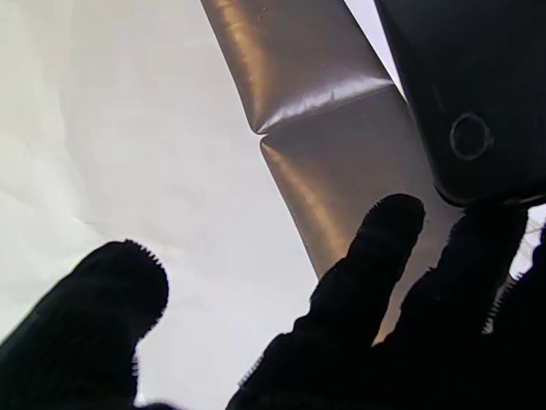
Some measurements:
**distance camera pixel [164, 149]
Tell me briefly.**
464mm or so.

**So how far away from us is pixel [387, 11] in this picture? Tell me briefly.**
Roughly 104mm from the viewpoint.

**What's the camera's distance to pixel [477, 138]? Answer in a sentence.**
It's roughly 88mm from the lens.

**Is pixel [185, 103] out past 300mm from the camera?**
Yes

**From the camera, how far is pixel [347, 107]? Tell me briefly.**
Looks like 474mm.

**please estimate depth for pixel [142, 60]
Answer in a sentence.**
That's 506mm.

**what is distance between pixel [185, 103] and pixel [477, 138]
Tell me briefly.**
Somewhere around 434mm.

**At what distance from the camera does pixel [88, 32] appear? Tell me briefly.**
Depth: 520mm.

